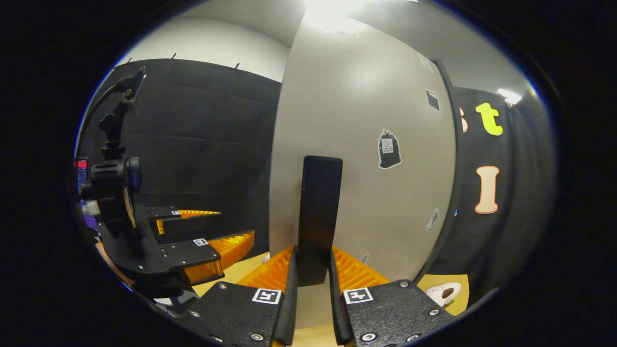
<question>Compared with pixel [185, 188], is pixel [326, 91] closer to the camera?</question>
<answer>yep</answer>
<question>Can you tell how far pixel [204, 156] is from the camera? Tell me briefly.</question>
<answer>Somewhere near 71.7 cm.</answer>
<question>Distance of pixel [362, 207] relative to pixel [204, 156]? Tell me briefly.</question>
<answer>roughly 83.6 cm</answer>
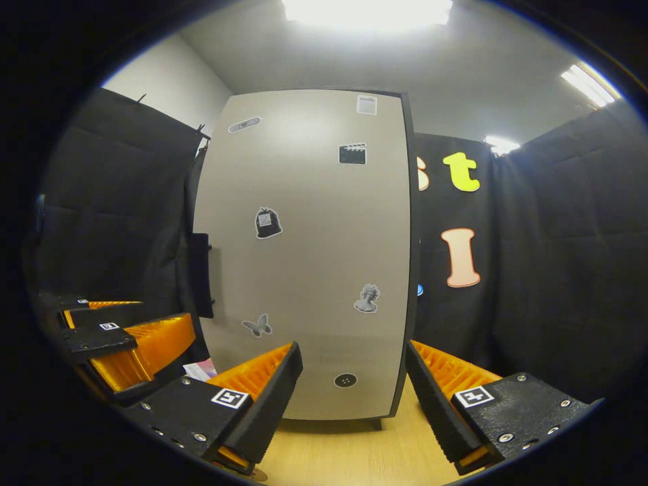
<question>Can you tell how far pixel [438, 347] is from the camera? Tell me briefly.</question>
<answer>Somewhere near 77.3 cm.</answer>
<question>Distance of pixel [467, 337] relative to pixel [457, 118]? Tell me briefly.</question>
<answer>roughly 160.0 cm</answer>
